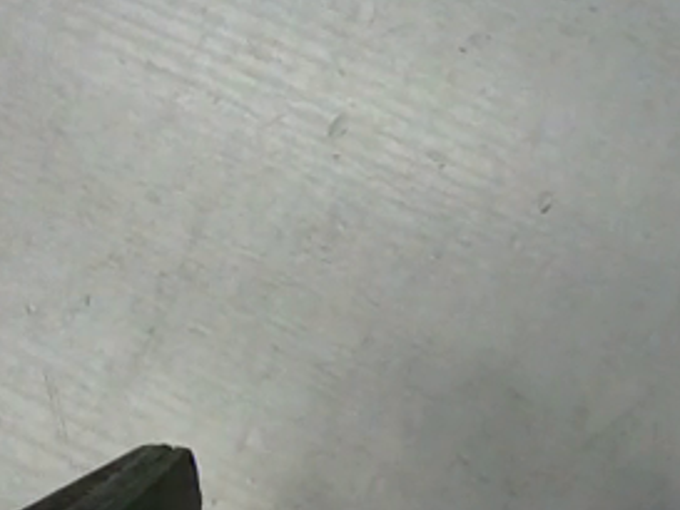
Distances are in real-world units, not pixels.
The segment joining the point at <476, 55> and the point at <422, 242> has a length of 0.047 m.
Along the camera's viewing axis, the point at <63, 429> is 0.246 m out.
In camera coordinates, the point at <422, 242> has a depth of 0.238 m.
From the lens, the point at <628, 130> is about 0.234 m away.
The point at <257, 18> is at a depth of 0.246 m.
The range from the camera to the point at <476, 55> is 0.239 m.
